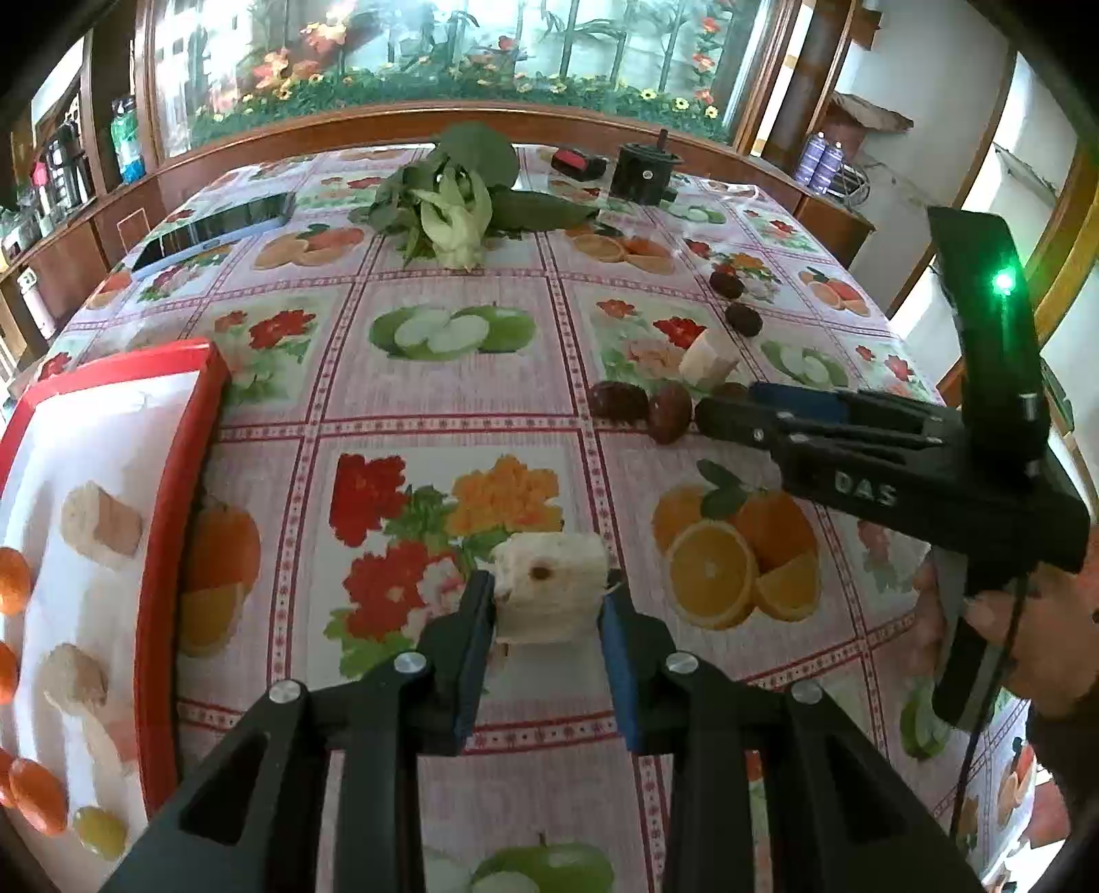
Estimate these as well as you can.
**Question:** Width of the pale cut chunk located at 551,578 please. Report lengths in inches. Leave out the unit.
**Answer:** 1.1

**Question:** How far does the pale peeled fruit chunk located at 711,358 lie from the point of view of this shot? Report lengths in inches. Leave out the unit.
**Answer:** 7.5

**Question:** how far away is the pale cut chunk located at 551,578 from the camera in this shot
Report lengths in inches. Leave out the unit.
**Answer:** 4.1

